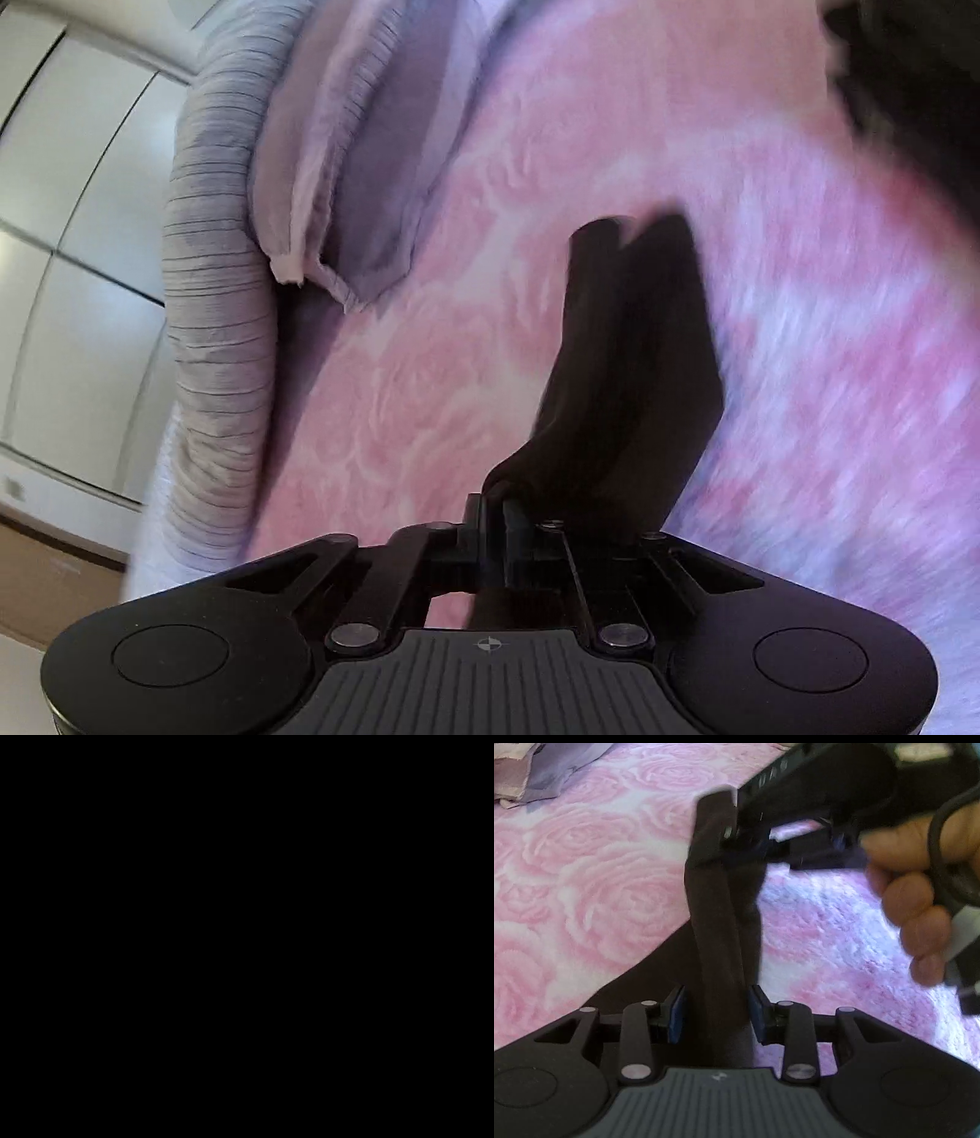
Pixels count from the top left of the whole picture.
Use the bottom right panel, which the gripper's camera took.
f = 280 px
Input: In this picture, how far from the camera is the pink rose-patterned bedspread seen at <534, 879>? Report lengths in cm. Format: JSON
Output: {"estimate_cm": 20.7}
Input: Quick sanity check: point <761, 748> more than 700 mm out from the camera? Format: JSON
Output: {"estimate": false}
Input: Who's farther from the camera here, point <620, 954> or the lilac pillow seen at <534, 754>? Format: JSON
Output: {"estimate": "lilac pillow seen at <534, 754>"}
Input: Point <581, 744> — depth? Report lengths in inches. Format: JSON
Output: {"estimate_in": 12.0}
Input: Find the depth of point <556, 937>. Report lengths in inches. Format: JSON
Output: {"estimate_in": 7.1}
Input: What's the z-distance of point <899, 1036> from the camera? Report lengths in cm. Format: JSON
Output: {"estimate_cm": 7.5}
